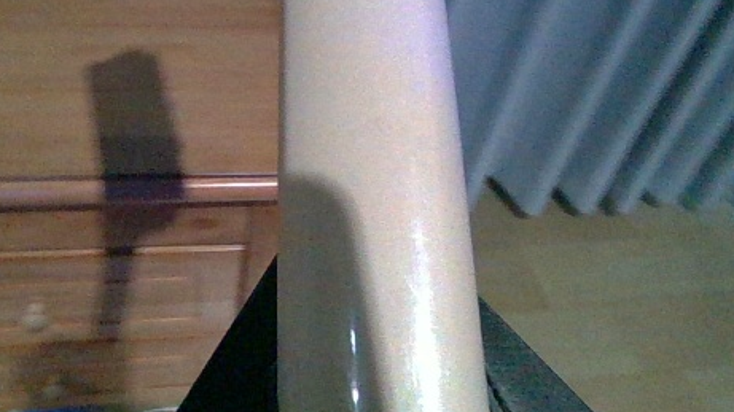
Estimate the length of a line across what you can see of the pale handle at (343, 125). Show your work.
Real size ≈ 2.3 cm
Edge pixels: (282, 129), (457, 118)
Size in the image = √((457 - 282)² + (129 - 118)²) = 175 px
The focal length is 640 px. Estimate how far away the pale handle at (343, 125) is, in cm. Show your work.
Distance from the camera = focal length · real size / size in the image = 640 · 2.3 / 175 = 8.4 cm
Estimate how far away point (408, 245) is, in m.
0.072
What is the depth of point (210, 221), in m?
0.478
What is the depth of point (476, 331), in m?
0.074
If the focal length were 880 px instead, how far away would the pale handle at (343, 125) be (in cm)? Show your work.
Distance from the camera = focal length · real size / size in the image = 880 · 2.3 / 175 = 11.6 cm
